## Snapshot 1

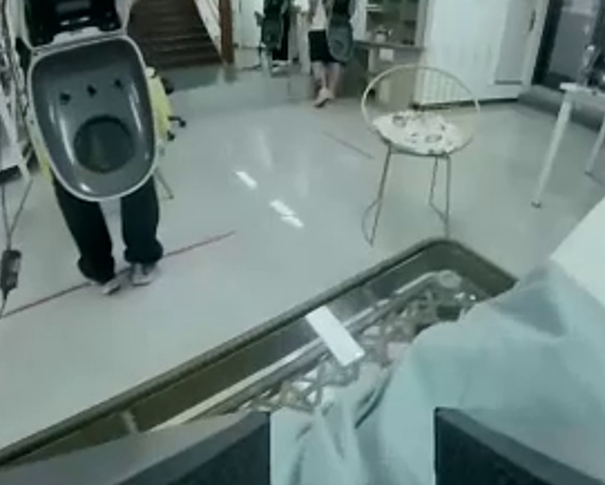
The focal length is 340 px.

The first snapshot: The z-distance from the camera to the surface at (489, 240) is 1.55 metres.
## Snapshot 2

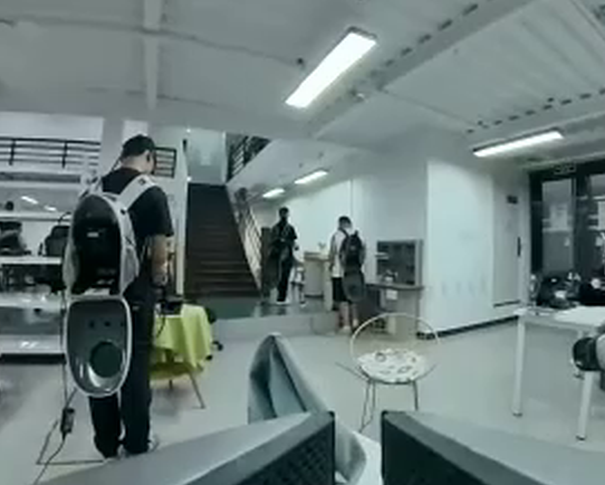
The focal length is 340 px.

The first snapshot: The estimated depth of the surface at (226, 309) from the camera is 1.27 metres.
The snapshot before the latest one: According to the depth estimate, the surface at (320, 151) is 2.51 metres from the camera.
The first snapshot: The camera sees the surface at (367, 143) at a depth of 2.63 metres.
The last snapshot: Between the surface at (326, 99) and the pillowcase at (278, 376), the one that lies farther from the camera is the surface at (326, 99).
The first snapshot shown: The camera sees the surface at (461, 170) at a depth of 2.22 metres.
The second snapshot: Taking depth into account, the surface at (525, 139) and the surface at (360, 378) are 3.20 metres apart.
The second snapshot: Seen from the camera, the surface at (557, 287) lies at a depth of 2.09 metres.
